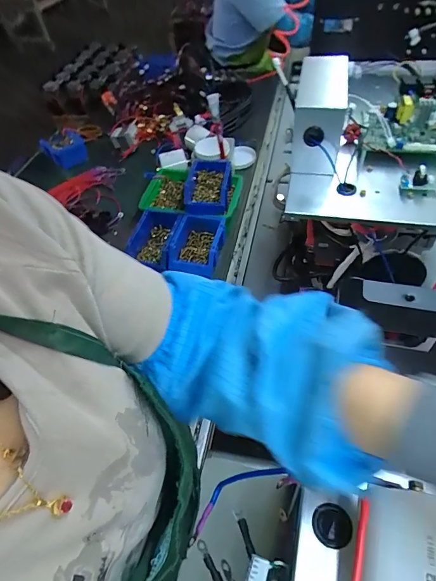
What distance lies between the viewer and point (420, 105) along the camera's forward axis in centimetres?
62.9

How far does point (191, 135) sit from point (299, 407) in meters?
1.113

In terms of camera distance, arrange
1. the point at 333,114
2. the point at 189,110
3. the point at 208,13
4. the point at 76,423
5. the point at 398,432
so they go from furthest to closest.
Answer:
the point at 208,13 > the point at 189,110 > the point at 333,114 > the point at 76,423 > the point at 398,432

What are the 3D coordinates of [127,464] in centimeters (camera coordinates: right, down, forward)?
(-5.5, 10.6, 22.4)

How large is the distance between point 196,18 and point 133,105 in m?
1.296

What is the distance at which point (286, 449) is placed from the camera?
21.7 centimetres

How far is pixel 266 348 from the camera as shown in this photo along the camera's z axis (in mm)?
236

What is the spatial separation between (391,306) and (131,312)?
0.587ft

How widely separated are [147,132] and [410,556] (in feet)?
4.213

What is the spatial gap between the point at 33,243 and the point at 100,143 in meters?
1.154

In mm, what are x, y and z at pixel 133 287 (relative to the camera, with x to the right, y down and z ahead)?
(-62, -3, 271)

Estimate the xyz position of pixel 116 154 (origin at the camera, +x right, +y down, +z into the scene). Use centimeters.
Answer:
(-33.5, -45.0, 121.9)

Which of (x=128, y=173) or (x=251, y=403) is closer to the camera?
(x=251, y=403)

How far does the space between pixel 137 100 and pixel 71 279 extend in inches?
53.43

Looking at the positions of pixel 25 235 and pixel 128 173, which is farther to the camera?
pixel 128 173

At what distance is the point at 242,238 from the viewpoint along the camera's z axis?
3.206ft

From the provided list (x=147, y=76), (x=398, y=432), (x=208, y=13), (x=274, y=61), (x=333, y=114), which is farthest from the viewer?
(x=208, y=13)

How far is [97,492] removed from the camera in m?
0.215

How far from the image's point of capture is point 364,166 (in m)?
0.610

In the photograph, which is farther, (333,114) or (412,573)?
(333,114)

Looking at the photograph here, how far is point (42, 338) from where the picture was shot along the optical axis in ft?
0.664

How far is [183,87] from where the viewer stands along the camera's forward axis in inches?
53.08

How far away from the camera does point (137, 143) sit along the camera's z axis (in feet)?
3.937
